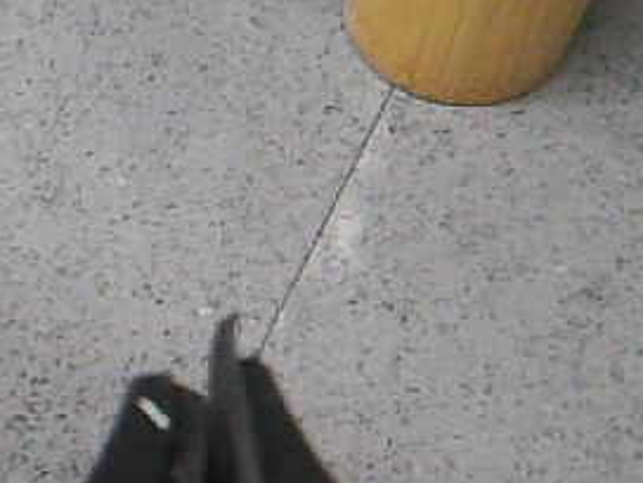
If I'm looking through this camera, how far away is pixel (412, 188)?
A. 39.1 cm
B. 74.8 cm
A.
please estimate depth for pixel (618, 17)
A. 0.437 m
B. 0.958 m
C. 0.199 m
A.
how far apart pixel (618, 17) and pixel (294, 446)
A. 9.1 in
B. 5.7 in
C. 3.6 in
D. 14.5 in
D.
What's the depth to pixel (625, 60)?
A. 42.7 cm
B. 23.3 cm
A.
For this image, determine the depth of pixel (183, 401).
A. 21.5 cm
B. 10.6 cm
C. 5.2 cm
B.
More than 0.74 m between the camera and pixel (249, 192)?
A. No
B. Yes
A.
